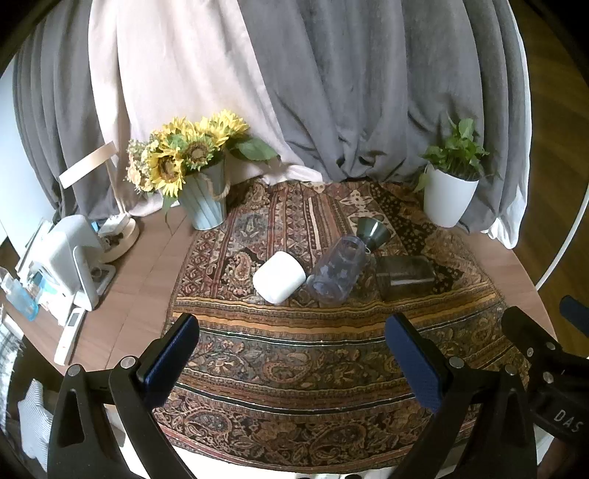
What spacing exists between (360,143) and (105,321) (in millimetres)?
734

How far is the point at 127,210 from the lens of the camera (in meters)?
0.617

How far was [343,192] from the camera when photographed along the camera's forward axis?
23.87 inches

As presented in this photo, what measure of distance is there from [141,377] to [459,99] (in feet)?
2.103

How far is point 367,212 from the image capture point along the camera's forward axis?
55.3 centimetres

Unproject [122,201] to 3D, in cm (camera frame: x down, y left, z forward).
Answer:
(-15.9, 56.2, 58.3)

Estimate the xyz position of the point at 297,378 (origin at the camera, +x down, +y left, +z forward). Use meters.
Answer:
(0.175, -0.007, 0.273)

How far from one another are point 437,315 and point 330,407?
0.234 m

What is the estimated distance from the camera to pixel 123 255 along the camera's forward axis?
1.627ft

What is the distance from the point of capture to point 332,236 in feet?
1.604

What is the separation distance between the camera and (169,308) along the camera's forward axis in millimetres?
368

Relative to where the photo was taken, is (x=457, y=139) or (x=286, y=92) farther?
(x=286, y=92)

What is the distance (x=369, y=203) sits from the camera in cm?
57.9

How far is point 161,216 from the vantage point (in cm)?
61.9

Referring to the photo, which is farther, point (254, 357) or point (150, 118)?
point (150, 118)

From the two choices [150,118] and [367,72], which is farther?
[150,118]

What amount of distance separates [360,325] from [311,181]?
16.94 inches

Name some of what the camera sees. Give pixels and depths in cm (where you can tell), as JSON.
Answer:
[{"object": "smoky glass", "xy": [407, 276]}, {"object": "clear cup", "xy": [339, 271]}, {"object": "green cup", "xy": [373, 230], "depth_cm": 41.5}, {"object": "white cup", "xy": [279, 276], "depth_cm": 34.4}]
